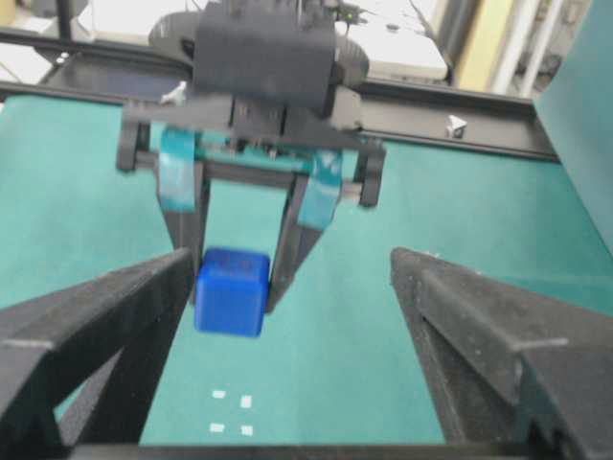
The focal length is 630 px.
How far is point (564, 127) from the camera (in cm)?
77.9
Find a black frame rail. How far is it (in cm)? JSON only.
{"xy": [450, 144], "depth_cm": 75.9}
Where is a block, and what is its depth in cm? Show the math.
Location: (230, 291)
Edges: (227, 333), (236, 249)
Size in the image = √((236 - 227)² + (333 - 249)²) = 84 px
True size ≈ 3.8 cm
Depth = focal length · true size / size in the image = 630 · 3.8 / 84 = 28.5 cm
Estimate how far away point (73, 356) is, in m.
0.092
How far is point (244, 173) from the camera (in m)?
0.277
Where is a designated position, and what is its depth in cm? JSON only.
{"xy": [230, 411], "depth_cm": 43.2}
